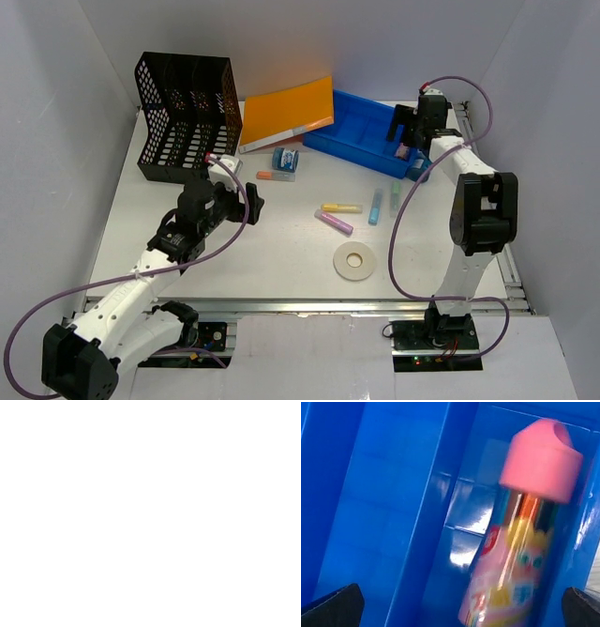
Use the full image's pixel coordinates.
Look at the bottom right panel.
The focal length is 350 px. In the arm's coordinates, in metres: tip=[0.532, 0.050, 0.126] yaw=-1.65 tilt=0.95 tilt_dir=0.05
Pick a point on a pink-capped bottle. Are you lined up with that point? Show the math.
Pink-capped bottle: pixel (520, 535)
Spot straight below the gripper: (480, 591)
Gap right in the picture ≈ 0.023 m
Gap up in the picture ≈ 0.031 m
Picture right, in the arm's axes = (cos(yaw), sin(yaw)) = (cos(-1.65), sin(-1.65)) = (-0.079, -0.997)
Picture up, in the arm's axes = (-sin(yaw), cos(yaw)) = (0.997, -0.079)
Move = gap right × picture right + gap up × picture up = 0.023 × (-0.079, -0.997) + 0.031 × (0.997, -0.079) = (0.029, -0.025) m
Goal = tip + move = (0.532, 0.050) + (0.029, -0.025) = (0.561, 0.025) m
Length of the move = √(0.029² + (-0.025)²) = 0.038 m
Lined up (within 0.02 m)? 0.038 ≥ 0.02, so no
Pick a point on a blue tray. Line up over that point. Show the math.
Blue tray: pixel (306, 471)
Spot straight below the gripper: (480, 591)
Gap right in the picture ≈ -0.106 m
Gap up in the picture ≈ 0.072 m
Picture right, in the arm's axes = (cos(yaw), sin(yaw)) = (cos(-1.65), sin(-1.65)) = (-0.079, -0.997)
Picture up, in the arm's axes = (-sin(yaw), cos(yaw)) = (0.997, -0.079)
Move = gap right × picture right + gap up × picture up = -0.106 × (-0.079, -0.997) + 0.072 × (0.997, -0.079) = (0.080, 0.100) m
Goal = tip + move = (0.532, 0.050) + (0.080, 0.100) = (0.612, 0.150) m
Length of the move = √(0.080² + 0.100²) = 0.128 m
Lined up already (within 0.02 m)? 0.128 ≥ 0.02, so no
